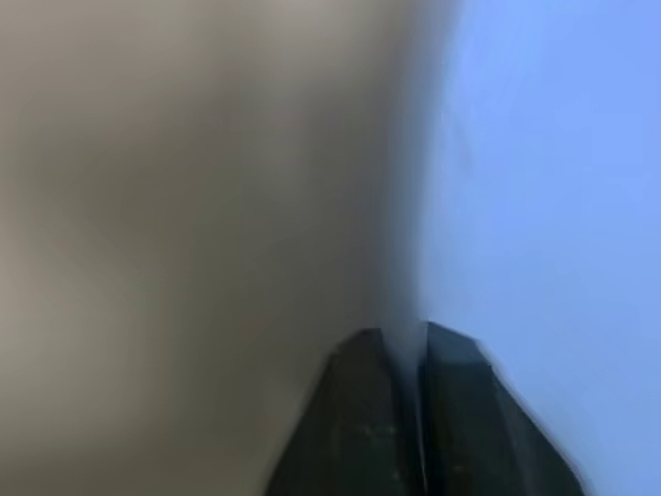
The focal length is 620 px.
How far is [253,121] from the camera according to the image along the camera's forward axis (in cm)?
11.0

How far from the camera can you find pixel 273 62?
0.113 meters

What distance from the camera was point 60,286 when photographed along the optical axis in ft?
0.308

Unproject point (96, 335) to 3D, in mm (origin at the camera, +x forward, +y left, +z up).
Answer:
(94, 36, -13)

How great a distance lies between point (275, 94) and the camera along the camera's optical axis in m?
0.113

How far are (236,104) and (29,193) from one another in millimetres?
37

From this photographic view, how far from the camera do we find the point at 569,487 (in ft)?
0.211

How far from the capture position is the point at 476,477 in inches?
2.52

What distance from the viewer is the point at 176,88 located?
10.7cm

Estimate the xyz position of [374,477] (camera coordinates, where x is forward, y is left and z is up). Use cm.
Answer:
(6.3, -0.5, -2.4)

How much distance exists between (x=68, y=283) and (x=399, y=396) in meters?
0.053

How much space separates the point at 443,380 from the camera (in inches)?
2.96

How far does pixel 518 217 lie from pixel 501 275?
12 millimetres

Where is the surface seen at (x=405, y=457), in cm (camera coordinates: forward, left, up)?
(6.6, -0.8, -2.3)

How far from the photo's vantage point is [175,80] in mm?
107
